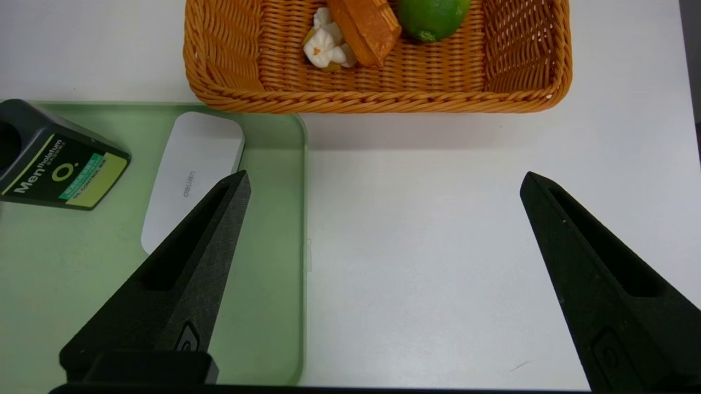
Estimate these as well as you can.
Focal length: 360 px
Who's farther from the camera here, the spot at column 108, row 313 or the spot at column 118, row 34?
spot at column 118, row 34

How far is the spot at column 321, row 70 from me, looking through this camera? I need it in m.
0.340

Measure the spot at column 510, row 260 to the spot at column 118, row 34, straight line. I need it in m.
0.445

